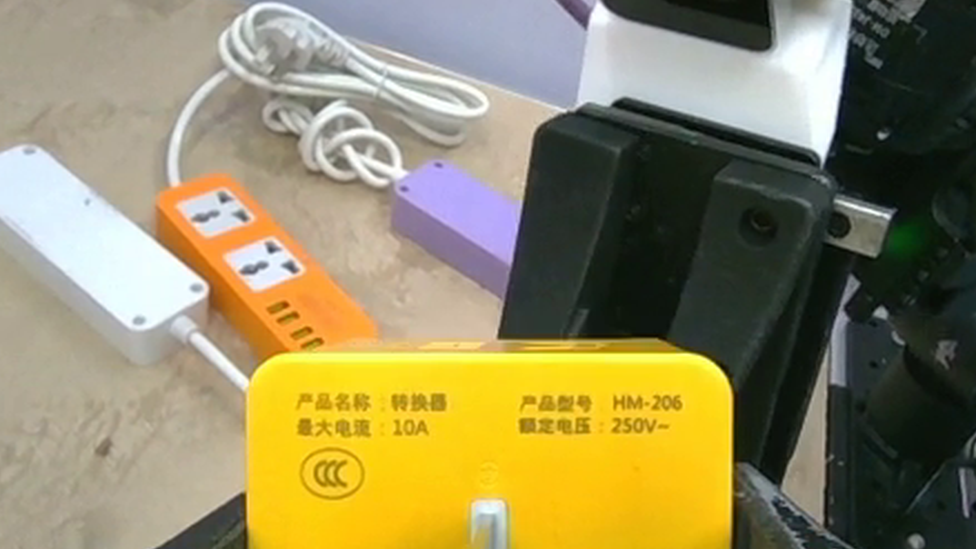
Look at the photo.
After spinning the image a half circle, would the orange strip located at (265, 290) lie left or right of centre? right
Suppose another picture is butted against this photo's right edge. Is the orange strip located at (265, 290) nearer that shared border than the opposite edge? no
